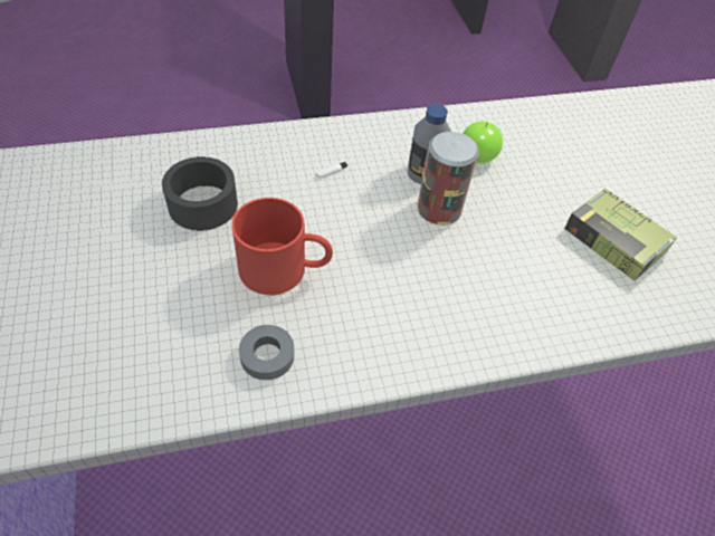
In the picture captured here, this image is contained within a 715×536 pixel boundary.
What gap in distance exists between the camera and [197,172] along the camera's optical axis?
88.4cm

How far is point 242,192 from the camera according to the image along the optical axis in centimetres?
90.4

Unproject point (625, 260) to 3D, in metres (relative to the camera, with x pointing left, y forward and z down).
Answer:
(-0.362, 0.841, -0.010)

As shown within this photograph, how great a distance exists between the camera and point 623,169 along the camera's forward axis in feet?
3.237

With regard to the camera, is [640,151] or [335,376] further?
[640,151]

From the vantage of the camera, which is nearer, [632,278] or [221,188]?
[632,278]

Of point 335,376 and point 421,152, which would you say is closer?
point 335,376

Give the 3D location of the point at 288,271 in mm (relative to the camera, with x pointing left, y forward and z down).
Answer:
(85, 771, 5)

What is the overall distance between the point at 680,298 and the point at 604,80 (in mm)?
2027

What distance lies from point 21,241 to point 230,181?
0.286 m

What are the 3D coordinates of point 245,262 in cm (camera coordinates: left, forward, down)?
(13.7, 75.8, -0.6)

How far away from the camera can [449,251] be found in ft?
2.820

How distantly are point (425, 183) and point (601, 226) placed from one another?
0.252 metres

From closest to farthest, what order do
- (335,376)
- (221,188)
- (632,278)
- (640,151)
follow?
(335,376)
(632,278)
(221,188)
(640,151)

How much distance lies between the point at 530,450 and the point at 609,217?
2.926ft

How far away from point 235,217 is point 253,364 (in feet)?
0.591

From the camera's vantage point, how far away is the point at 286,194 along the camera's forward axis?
35.71 inches

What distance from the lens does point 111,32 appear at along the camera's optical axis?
2.583 m

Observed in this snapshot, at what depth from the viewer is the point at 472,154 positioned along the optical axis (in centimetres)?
80.2

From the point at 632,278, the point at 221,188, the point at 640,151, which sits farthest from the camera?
the point at 640,151

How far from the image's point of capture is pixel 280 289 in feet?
2.597

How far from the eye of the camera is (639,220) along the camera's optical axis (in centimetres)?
87.1

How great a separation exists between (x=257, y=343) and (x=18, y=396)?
26.8cm
